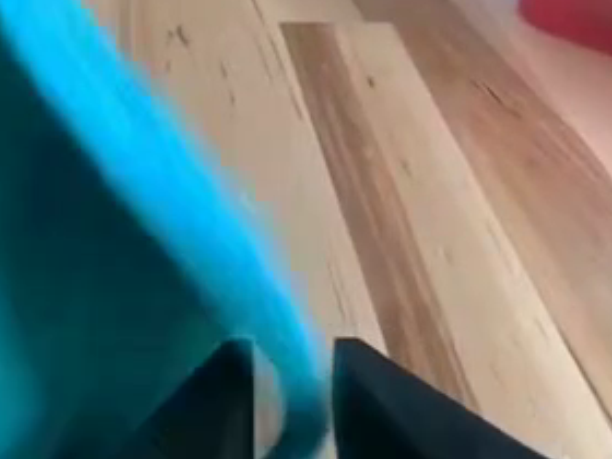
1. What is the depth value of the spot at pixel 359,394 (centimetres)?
8.9cm
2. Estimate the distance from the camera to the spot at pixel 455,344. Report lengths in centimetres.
17.5cm
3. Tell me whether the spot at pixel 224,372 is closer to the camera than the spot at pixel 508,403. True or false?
true
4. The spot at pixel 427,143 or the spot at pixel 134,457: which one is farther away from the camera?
the spot at pixel 427,143
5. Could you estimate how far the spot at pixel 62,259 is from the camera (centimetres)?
16.1cm
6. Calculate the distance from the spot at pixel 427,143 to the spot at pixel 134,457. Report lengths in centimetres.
18.4cm
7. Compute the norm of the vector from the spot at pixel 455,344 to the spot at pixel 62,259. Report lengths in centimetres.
9.6cm
